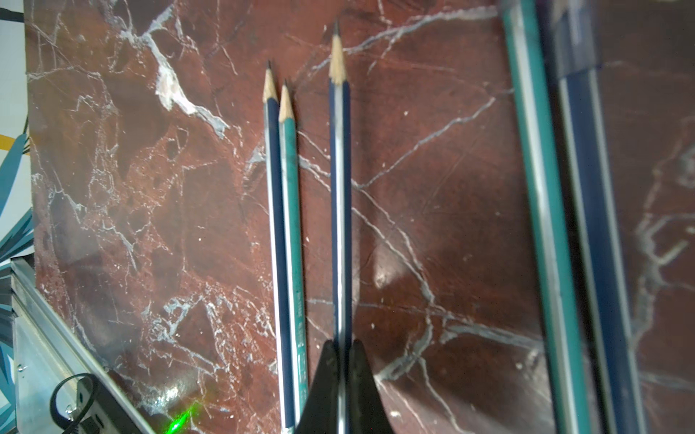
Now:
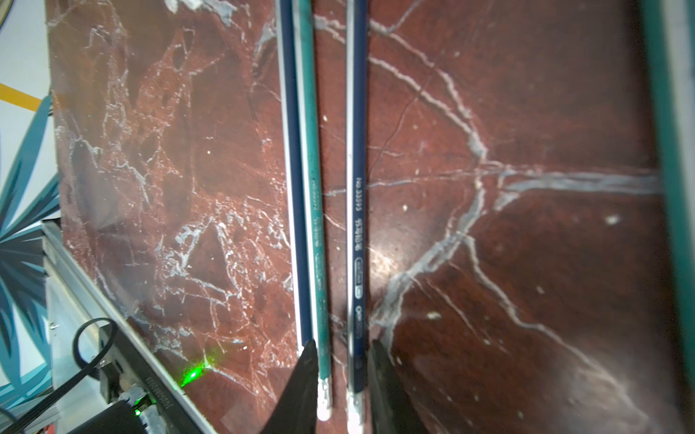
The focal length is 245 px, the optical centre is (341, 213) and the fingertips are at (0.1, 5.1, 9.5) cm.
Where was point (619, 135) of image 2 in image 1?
[522, 308]
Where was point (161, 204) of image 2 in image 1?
[149, 273]
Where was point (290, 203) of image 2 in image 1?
[276, 300]
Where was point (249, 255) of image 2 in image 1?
[237, 337]
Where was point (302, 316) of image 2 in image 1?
[286, 399]
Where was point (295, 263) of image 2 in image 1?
[280, 352]
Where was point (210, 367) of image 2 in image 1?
[197, 430]
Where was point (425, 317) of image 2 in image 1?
[389, 414]
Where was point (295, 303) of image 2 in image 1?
[279, 385]
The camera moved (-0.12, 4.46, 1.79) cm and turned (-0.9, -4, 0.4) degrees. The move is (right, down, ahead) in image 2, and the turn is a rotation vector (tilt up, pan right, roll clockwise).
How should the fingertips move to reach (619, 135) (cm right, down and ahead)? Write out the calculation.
Match in image 1: (522, 308)
Lens distortion: small, but non-square pixels can throw off triangulation
Depth ~ 5.8 cm
Right of the camera = (x - centre x) * depth / focal length = (619 - 341) * 5.8 / 245 = 6.6 cm
Down from the camera = (y - centre y) * depth / focal length = (135 - 213) * 5.8 / 245 = -1.8 cm
Offset = (right, down, depth) - fingertips = (6.6, -1.8, 5.8) - (0.1, 5.1, 9.5) = (6.5, -6.9, -3.7) cm
Is that point where the fingertips would close? no
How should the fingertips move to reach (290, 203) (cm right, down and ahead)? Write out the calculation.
Match in image 1: (276, 300)
Lens distortion: small, but non-square pixels can throw off triangulation
Depth ~ 10.2 cm
Right of the camera = (x - centre x) * depth / focal length = (290 - 341) * 10.2 / 245 = -2.1 cm
Down from the camera = (y - centre y) * depth / focal length = (203 - 213) * 10.2 / 245 = -0.4 cm
Offset = (right, down, depth) - fingertips = (-2.1, -0.4, 10.2) - (0.1, 5.1, 9.5) = (-2.2, -5.5, 0.7) cm
Is that point where the fingertips would close? no
